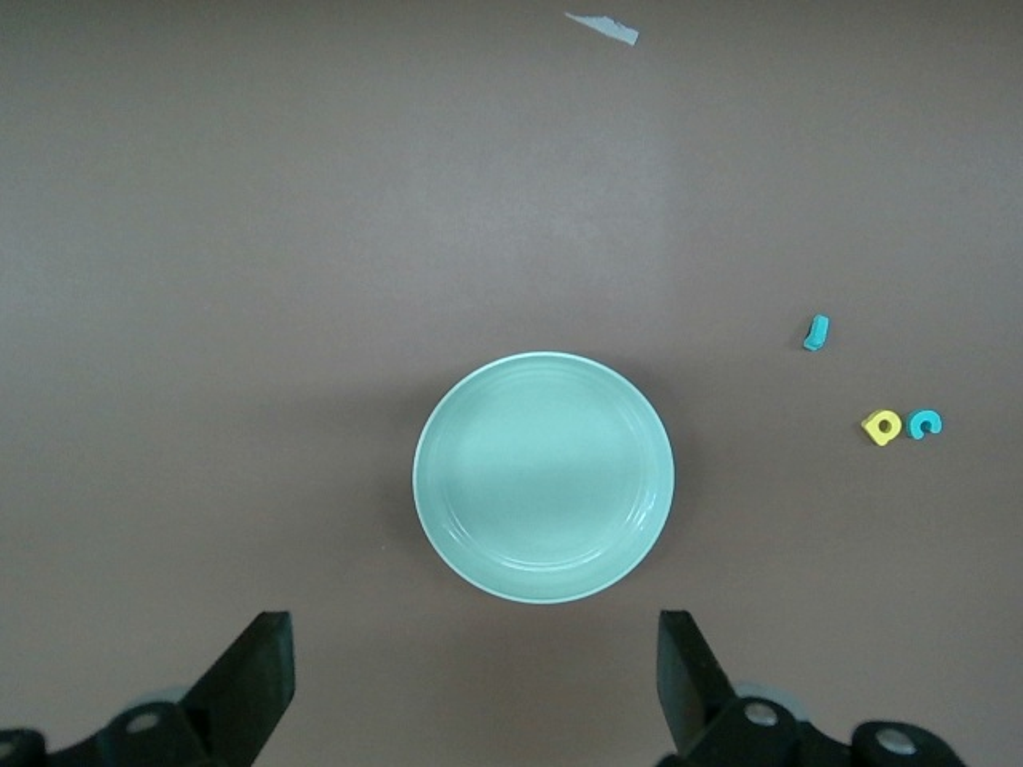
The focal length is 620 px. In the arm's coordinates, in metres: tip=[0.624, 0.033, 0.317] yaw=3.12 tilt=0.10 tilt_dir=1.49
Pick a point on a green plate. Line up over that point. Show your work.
Green plate: pixel (545, 467)
Where the gripper would land: (505, 395)
Error right in the picture ≈ 0.030 m
Error up in the picture ≈ -0.057 m
Picture right, in the arm's axes = (cos(yaw), sin(yaw)) = (cos(3.12), sin(3.12)) = (-1.000, 0.022)
Picture up, in the arm's axes = (-sin(yaw), cos(yaw)) = (-0.022, -1.000)
Move = error right × picture right + error up × picture up = 0.030 × (-1.000, 0.022) + (-0.057) × (-0.022, -1.000) = (-0.029, 0.058) m
Goal = tip + move = (0.624, 0.033) + (-0.029, 0.058) = (0.595, 0.091) m
Distance to move = √((-0.029)² + 0.058²) = 0.065 m
Lined up already (within 0.02 m)? 0.065 ≥ 0.02, so no
